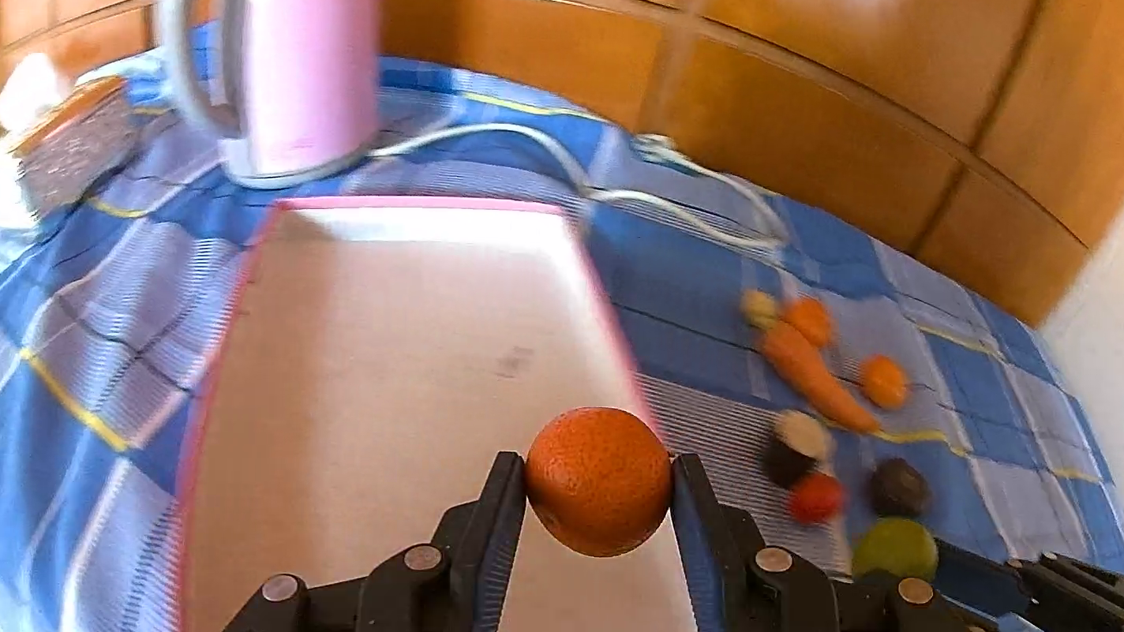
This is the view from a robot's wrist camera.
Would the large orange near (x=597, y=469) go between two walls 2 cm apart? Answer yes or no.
No
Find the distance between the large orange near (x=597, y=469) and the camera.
Roughly 10.7 cm
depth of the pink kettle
Roughly 25.6 cm
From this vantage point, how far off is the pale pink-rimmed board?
Roughly 23.4 cm
